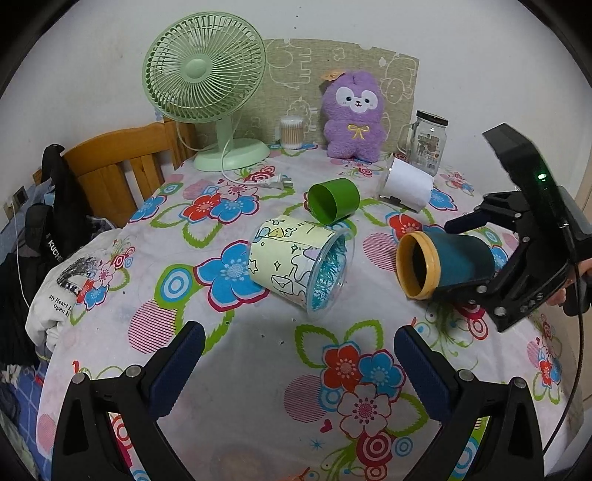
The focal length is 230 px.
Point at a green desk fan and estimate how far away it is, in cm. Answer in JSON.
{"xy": [207, 85], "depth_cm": 26.2}
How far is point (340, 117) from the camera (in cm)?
40.4
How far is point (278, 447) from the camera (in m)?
0.116
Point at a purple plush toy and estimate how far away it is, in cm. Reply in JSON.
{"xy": [353, 115], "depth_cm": 39.2}
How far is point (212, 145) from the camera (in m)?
0.473
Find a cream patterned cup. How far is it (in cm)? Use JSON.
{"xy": [296, 265], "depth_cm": 15.9}
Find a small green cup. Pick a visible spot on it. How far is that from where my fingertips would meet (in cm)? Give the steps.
Where the fingertips would meet: pixel (297, 317), depth ≈ 13.1 cm
Small green cup: pixel (333, 200), depth ≈ 28.1 cm
Forward = object depth - fingertip depth = 28.1 - 13.1 = 15.0 cm
Right of the fingertips ≈ 4.5 cm
Down from the fingertips ≈ -10.9 cm
Straight-line distance = sqrt(forward^2 + right^2 + down^2) = sqrt(15.0^2 + 4.5^2 + (-10.9)^2) = 19.1 cm
